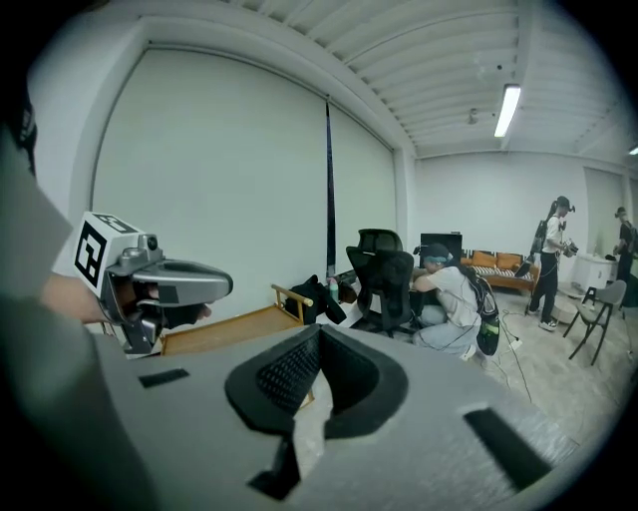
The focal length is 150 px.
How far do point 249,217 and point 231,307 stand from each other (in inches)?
24.71

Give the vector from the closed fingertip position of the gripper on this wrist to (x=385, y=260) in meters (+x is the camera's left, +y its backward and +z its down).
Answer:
(-0.426, -0.847, 0.020)

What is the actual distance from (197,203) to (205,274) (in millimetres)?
870

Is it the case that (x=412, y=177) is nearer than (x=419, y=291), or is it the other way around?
(x=419, y=291)

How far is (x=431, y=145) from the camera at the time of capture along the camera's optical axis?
2.50 metres

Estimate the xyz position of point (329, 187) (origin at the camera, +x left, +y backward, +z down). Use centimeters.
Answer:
(-7.5, -142.9, -62.1)

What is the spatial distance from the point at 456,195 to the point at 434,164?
2.848ft

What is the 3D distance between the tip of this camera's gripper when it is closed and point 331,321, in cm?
124.1

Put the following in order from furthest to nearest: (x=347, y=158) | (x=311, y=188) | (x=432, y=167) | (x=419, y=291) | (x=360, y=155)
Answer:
(x=432, y=167), (x=360, y=155), (x=347, y=158), (x=311, y=188), (x=419, y=291)

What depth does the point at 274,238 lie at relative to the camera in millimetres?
1098

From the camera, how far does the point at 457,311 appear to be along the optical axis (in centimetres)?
86.8

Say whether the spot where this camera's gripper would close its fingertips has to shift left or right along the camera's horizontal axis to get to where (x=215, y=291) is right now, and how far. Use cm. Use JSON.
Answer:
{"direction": "left", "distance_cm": 11.1}

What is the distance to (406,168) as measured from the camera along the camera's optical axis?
244.7 centimetres

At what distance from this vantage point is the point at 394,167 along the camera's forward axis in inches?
98.29

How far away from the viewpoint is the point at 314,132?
48.82 inches

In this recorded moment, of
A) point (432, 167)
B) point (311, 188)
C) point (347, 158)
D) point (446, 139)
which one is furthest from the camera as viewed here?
point (432, 167)

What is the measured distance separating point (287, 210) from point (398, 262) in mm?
888

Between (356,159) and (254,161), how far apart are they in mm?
1280

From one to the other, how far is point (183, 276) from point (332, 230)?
4.627ft

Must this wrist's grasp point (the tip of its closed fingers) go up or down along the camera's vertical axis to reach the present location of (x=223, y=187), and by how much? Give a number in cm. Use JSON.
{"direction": "up", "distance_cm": 44.5}

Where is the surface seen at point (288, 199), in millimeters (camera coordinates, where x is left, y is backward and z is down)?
(263, -1148, -403)

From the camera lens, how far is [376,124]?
1765 millimetres

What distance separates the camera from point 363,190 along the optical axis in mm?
1814

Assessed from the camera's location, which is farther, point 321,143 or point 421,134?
point 421,134

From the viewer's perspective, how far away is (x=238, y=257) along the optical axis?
36.33 inches

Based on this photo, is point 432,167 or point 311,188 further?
point 432,167

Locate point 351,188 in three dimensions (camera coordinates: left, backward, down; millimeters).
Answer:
(-339, -1645, -708)
